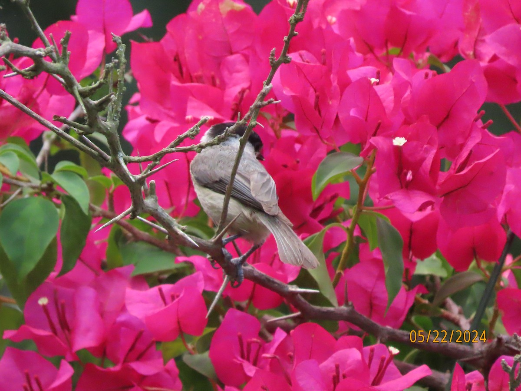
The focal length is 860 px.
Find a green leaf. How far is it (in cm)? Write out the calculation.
Location: (390, 257)
Opposite edges: (385, 220), (388, 307)
Span in the image = √((388 - 385)² + (307 - 220)²) = 87 px
Physical span ≈ 4.7 cm
Depth = focal length · physical span / span in the image = 860 · 4.7 / 87 = 46.5 cm
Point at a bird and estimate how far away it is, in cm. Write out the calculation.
Location: (245, 195)
Opposite edges: (203, 135), (306, 268)
Span in the image = √((306 - 203)² + (268 - 135)²) = 168 px
Physical span ≈ 11.4 cm
Depth = focal length · physical span / span in the image = 860 · 11.4 / 168 = 58.4 cm
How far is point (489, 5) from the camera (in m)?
0.50
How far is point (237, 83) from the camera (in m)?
0.53
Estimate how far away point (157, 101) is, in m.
0.56
